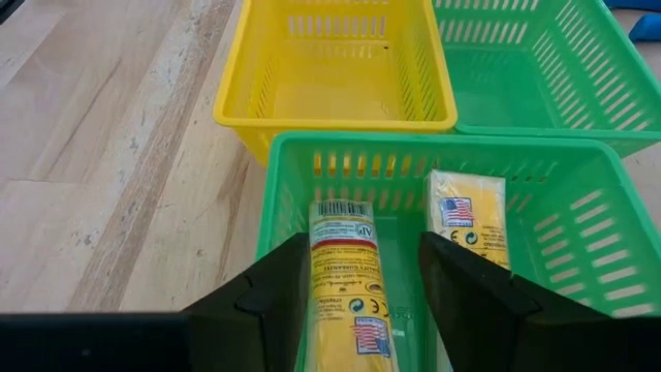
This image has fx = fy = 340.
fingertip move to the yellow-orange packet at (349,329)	left 0.3 centimeters / down 3.5 centimeters / forward 0.1 centimeters
